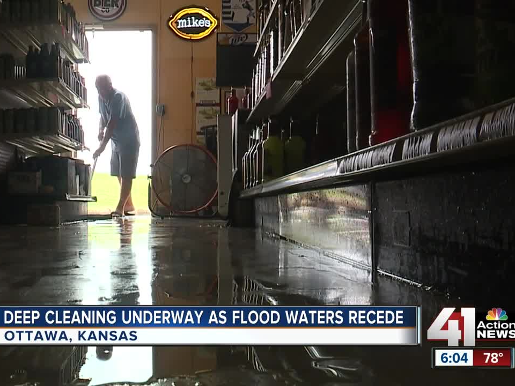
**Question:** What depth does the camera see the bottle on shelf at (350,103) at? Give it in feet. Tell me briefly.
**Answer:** About 6.8 ft.

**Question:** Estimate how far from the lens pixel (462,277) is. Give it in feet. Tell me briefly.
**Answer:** 5.5 ft or so.

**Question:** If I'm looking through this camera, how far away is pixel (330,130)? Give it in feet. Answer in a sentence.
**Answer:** I'd say 9.4 ft.

